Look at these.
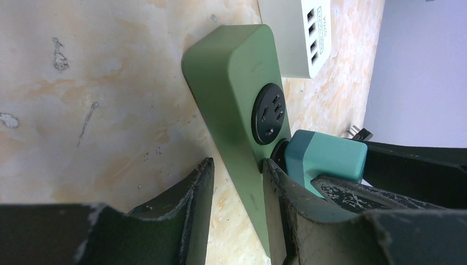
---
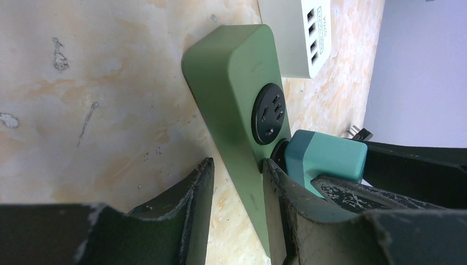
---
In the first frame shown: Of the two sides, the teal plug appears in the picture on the right.
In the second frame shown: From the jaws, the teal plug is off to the right as seen in the photo.
